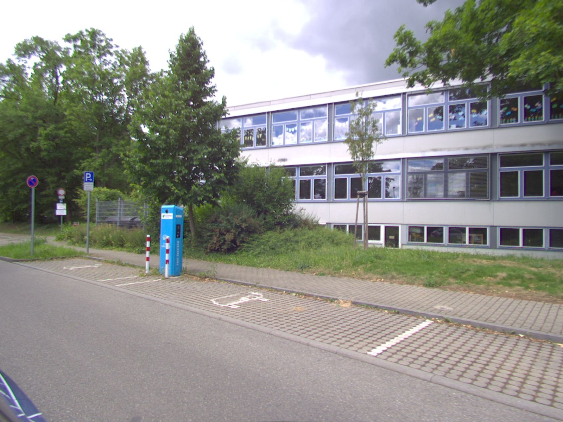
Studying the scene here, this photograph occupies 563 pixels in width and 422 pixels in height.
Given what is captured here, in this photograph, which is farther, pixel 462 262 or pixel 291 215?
pixel 291 215

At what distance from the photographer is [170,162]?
11537mm

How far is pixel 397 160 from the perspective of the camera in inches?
833

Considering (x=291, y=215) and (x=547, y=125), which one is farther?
(x=547, y=125)

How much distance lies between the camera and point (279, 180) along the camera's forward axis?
1473cm

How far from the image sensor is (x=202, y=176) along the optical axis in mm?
13575

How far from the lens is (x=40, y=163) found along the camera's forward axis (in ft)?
113

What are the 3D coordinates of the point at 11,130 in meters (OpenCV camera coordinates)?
(-24.10, -6.99, 31.54)

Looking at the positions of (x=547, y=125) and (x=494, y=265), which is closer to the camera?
(x=494, y=265)

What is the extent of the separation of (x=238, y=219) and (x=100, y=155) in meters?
29.5

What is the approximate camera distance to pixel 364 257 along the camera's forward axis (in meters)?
9.41

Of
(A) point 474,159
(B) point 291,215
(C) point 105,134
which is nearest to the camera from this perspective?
(B) point 291,215

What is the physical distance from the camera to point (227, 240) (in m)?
11.6

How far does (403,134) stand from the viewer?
69.0ft

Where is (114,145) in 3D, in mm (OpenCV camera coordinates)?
(-14959, -5724, 31673)

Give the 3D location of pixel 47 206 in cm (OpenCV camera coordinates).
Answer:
(-2249, -38, 3392)

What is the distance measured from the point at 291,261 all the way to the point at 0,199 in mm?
38867

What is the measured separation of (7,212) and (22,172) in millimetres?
8880

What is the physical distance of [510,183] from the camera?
24.9 meters

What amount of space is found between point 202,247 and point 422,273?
811 centimetres

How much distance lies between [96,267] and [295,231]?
6.97 m

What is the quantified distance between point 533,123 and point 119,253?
69.3 ft

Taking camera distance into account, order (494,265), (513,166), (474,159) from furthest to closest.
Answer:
(513,166), (474,159), (494,265)
